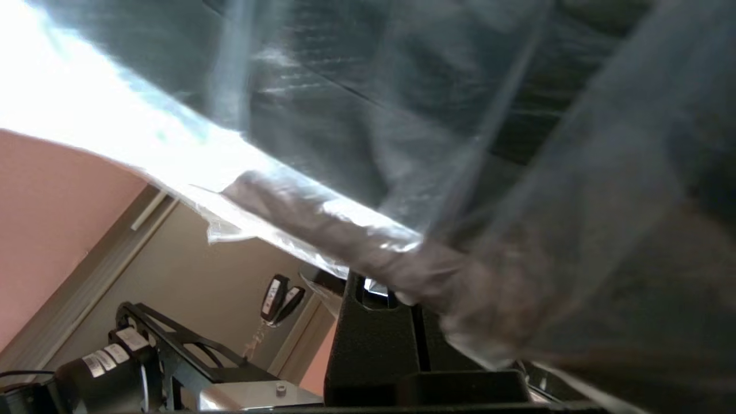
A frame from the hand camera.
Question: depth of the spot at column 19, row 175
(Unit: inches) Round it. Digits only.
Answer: 19

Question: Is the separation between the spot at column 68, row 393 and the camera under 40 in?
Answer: yes

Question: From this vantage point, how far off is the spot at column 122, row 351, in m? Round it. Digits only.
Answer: 0.45

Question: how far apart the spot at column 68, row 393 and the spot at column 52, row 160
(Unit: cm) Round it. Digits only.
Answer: 31

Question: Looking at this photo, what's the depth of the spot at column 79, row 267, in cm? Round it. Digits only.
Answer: 56

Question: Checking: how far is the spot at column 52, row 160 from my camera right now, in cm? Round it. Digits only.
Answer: 52

